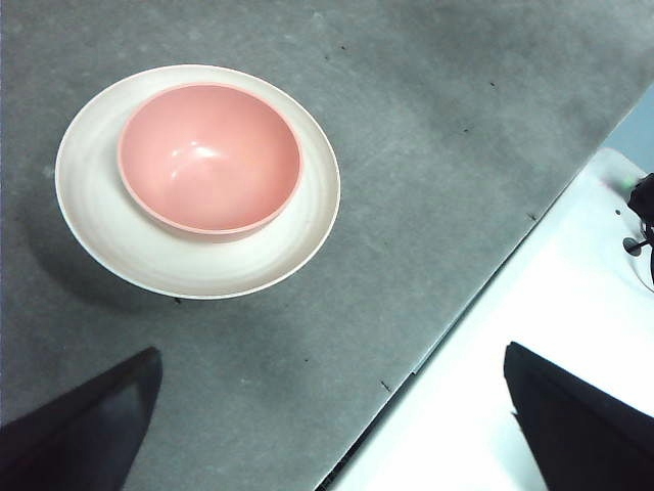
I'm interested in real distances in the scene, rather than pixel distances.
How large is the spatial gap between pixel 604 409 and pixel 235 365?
0.861 ft

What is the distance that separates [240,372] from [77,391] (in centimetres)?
22.4

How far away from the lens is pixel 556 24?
578 mm

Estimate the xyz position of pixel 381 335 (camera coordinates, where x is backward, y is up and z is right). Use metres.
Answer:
(-0.349, -0.067, 0.035)

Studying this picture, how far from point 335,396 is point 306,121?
0.221 m

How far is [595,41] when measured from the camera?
58.4 cm

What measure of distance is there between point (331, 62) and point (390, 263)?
212 mm

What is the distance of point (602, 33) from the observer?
23.48 inches

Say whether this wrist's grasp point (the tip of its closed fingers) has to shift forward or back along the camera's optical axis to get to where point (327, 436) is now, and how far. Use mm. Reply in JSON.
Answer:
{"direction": "forward", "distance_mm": 186}

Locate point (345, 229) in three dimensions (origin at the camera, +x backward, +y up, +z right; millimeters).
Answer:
(-382, 14, 9)

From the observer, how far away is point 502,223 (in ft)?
1.389

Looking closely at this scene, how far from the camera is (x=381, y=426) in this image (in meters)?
0.323

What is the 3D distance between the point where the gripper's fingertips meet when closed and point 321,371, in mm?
212

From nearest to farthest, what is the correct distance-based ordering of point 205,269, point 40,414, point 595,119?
1. point 40,414
2. point 205,269
3. point 595,119

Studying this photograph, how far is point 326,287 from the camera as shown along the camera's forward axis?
0.356m

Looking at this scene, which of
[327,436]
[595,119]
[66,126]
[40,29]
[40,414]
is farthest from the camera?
[595,119]

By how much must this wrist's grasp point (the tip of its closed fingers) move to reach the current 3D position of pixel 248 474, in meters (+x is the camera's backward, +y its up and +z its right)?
(-0.166, -0.112, -0.054)

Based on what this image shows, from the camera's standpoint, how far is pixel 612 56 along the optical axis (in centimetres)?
57.9

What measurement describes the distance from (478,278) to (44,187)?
34.3 cm

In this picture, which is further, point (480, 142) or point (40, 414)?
point (480, 142)

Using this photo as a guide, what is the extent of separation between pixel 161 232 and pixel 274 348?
0.379ft

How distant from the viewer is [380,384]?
0.333 metres

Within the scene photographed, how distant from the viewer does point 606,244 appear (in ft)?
1.443

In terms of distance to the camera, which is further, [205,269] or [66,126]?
[66,126]

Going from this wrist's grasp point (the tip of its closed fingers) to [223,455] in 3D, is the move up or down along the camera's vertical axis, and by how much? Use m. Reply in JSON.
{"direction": "down", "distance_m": 0.101}

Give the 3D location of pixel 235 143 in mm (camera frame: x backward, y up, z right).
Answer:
(-373, 82, -80)
